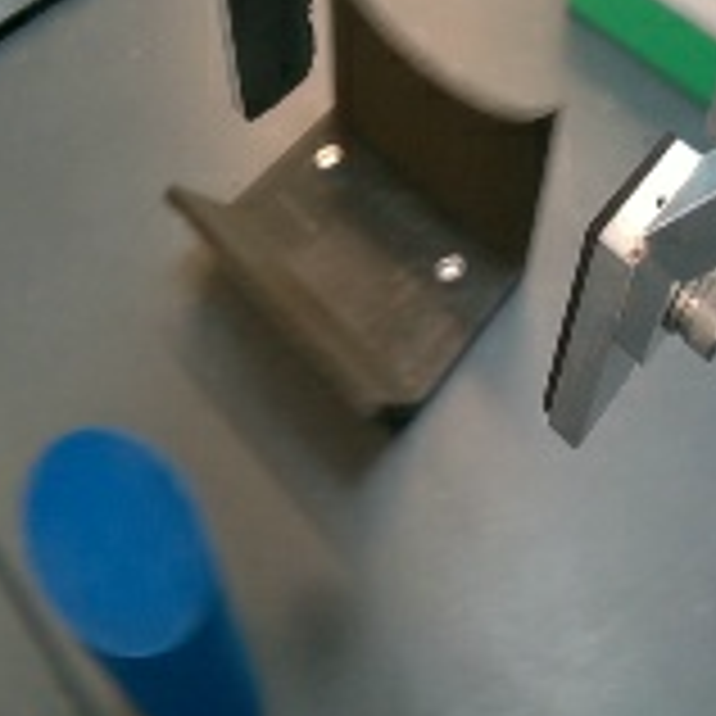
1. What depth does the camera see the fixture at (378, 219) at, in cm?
roughly 33.0 cm
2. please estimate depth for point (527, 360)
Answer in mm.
roughly 304 mm
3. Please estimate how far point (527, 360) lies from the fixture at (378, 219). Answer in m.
roughly 0.085 m
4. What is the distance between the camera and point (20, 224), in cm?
roughly 34.3 cm
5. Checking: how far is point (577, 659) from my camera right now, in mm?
roughly 250 mm
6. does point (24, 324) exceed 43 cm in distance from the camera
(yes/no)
no
